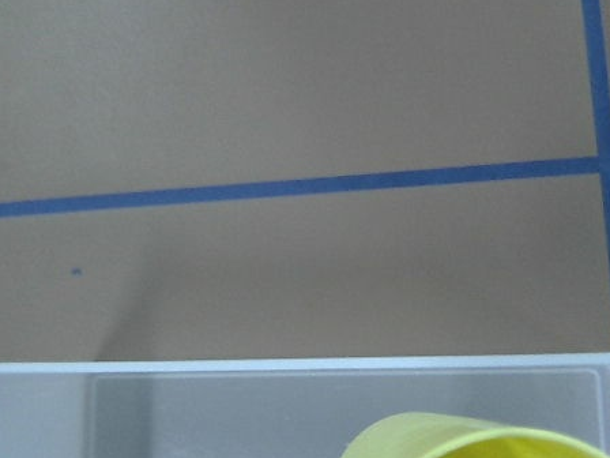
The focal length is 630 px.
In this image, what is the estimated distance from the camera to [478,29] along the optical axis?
1.239ft

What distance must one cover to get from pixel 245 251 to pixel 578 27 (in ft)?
0.77

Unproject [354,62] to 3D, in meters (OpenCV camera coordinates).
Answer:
(0.030, -0.102, 0.386)

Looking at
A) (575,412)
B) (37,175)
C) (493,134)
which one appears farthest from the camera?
(37,175)

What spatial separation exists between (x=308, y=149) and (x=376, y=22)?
3.47 inches

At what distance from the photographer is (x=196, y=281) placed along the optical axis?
38.3cm

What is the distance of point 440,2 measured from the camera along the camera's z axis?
15.08 inches

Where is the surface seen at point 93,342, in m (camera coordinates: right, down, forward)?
(-0.130, 0.070, 0.387)

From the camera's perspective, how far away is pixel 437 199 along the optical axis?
36.8 centimetres

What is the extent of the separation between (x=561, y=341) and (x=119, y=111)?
0.30m

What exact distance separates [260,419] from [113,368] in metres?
0.12

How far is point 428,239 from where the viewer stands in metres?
0.37

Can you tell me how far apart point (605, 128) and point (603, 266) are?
7.8 cm

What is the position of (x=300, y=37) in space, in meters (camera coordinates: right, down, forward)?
(-0.003, -0.119, 0.393)

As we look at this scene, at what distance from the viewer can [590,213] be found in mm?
355

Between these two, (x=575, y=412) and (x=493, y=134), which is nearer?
(x=575, y=412)

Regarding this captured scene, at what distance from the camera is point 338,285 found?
0.37 m

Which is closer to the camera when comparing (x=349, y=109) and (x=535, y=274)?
(x=535, y=274)

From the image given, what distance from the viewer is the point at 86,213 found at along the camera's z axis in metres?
0.40

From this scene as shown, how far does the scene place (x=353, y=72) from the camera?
385 millimetres

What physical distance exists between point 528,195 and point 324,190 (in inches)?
4.59

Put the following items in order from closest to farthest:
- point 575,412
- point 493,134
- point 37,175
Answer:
1. point 575,412
2. point 493,134
3. point 37,175
